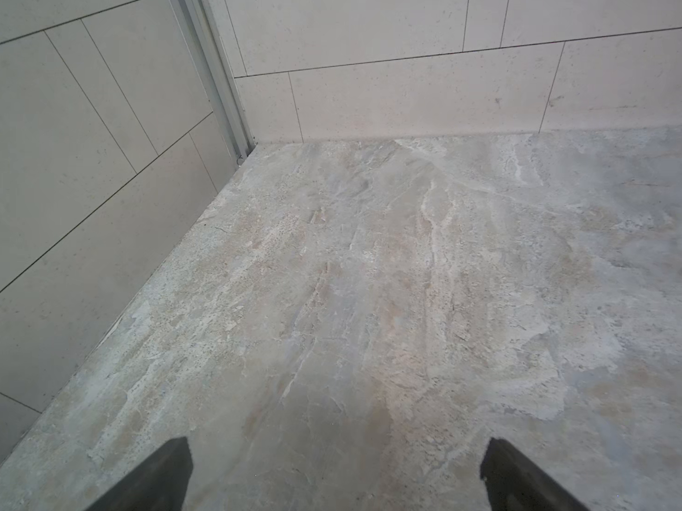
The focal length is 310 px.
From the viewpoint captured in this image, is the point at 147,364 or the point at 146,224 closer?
the point at 147,364

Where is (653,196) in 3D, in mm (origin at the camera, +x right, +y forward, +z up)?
(254, 253, 45)

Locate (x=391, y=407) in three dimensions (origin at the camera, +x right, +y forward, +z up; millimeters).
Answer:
(29, 173, -81)

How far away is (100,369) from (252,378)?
0.122 meters

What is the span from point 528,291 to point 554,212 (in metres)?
0.089

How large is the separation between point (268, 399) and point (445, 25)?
1.237 feet

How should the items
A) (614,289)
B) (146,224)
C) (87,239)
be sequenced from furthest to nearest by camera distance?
(146,224) > (87,239) > (614,289)

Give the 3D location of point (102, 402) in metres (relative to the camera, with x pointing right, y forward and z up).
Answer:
(-0.161, 0.206, -0.093)

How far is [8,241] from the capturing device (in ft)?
0.758

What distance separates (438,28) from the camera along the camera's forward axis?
340 mm

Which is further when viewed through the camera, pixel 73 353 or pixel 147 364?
pixel 73 353

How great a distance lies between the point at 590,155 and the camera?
0.307 metres

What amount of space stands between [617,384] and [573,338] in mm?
29

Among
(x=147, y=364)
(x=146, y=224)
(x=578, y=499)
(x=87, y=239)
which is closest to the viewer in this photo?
(x=578, y=499)

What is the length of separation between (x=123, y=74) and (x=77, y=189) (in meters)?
0.117

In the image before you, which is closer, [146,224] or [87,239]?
[87,239]

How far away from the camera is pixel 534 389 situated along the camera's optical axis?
6.57 inches

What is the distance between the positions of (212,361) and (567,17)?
0.431m

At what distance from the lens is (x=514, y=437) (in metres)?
0.154

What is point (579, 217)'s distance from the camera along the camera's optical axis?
249 mm

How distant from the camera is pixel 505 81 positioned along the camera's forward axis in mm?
348

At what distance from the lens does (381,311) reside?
0.718ft

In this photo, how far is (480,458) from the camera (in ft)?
0.491
